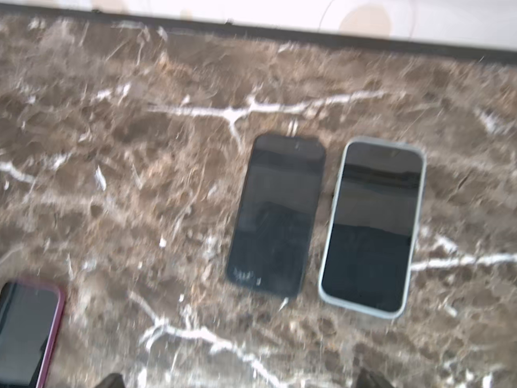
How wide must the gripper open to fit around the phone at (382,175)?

0.075 m.

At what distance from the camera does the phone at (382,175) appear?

0.250 m.

